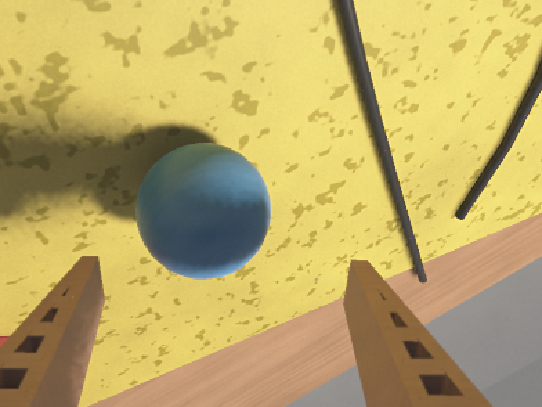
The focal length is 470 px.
Q: lateral offset of the ball from the end effector's fingertips. [centimetres] -> left 0.6
Fingertips: closer than 6.3 centimeters to the surface at (357, 222)? Write 1 for yes and 0 for no. -> 0
Please report the distance between the lens and the ball. [centimetres] -> 12.9
Tell me whether the ball is above or below the gripper axis in the wrist view, and how far. [centimetres] -> up 1.4
